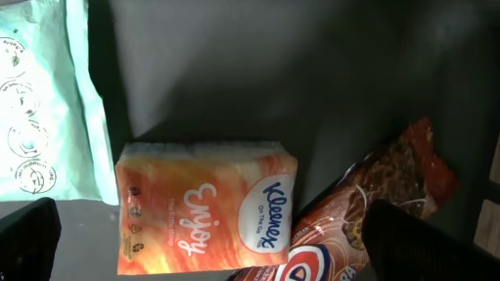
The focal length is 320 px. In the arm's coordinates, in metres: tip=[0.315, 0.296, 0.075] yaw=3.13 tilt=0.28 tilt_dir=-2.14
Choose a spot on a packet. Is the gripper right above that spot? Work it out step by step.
Packet: at (204, 192)
Spot straight below the gripper: (195, 177)
Gap right in the image: about 0.003 m
Gap up in the image: about -0.006 m
Image right, in the arm's axes = (cos(yaw), sin(yaw)) = (cos(3.13), sin(3.13)) = (-1.000, 0.012)
Image up, in the arm's axes = (-sin(yaw), cos(yaw)) = (-0.012, -1.000)
Move = gap right * image right + gap up * image up = 0.003 * (-1.000, 0.012) + (-0.006) * (-0.012, -1.000) = (-0.003, 0.006) m
New position = tip + move = (0.315, 0.296) + (-0.003, 0.006) = (0.312, 0.302) m
Distance to move = sqrt((-0.003)^2 + 0.006^2) = 0.007 m
Lined up (within 0.02 m)? 0.007 < 0.02, so yes
